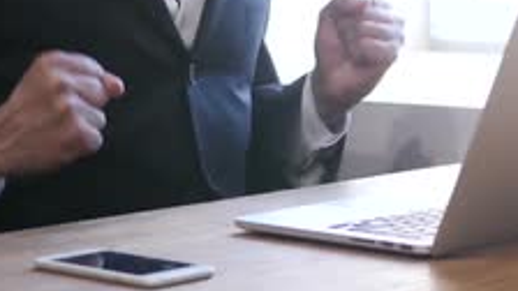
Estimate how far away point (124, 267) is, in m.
1.346
